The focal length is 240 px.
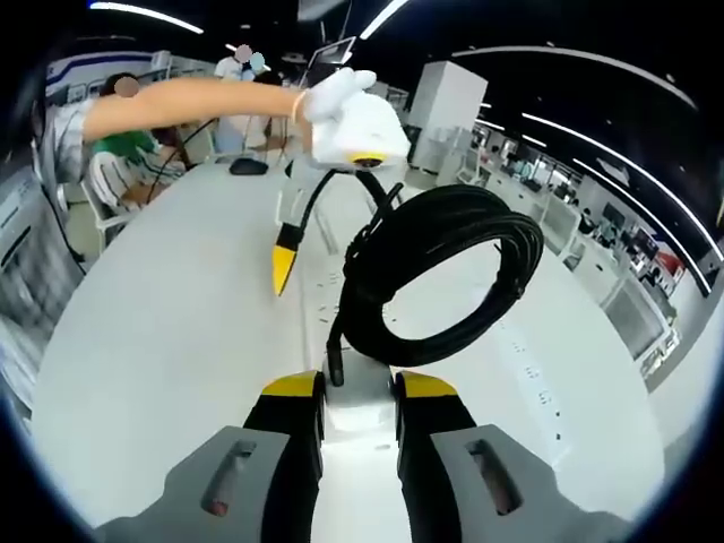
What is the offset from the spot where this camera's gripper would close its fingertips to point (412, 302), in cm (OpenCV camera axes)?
(5.4, -1.5, 16.8)

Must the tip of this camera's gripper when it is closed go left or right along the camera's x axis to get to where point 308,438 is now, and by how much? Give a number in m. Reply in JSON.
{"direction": "left", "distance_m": 0.028}

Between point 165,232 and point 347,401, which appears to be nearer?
point 347,401

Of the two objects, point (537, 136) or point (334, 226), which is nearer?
point (334, 226)

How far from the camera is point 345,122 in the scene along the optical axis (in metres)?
0.141

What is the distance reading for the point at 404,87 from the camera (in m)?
4.081

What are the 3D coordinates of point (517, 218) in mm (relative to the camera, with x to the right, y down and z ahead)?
(61, -20, 78)

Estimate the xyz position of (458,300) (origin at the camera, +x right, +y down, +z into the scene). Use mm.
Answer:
(141, 43, 322)

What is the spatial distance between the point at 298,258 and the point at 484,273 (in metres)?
0.328

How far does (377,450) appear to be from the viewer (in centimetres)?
14.9

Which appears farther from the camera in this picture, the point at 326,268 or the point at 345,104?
the point at 326,268

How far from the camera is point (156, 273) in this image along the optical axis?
0.219 m

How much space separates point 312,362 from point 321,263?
0.114 metres

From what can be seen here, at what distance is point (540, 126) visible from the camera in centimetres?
313.9

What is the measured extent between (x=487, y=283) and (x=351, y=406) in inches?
14.31

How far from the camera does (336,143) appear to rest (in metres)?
0.146

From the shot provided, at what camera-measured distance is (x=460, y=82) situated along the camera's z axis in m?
3.154

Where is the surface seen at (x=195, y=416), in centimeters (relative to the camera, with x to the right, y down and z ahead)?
(-13.0, 11.5, 12.8)

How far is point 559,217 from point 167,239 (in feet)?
8.395

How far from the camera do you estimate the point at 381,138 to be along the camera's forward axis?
0.488ft

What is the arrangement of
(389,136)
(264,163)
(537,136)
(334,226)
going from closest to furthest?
(389,136) → (334,226) → (264,163) → (537,136)

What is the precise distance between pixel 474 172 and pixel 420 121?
1.845m

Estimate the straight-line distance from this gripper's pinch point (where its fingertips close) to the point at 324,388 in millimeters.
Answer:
37

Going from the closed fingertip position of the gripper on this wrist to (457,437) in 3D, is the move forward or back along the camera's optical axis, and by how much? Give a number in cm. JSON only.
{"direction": "back", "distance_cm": 7.2}

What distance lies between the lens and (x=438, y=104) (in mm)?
3487

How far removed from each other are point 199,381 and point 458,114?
195.92 inches

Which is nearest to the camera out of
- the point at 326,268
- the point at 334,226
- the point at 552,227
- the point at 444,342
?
the point at 444,342
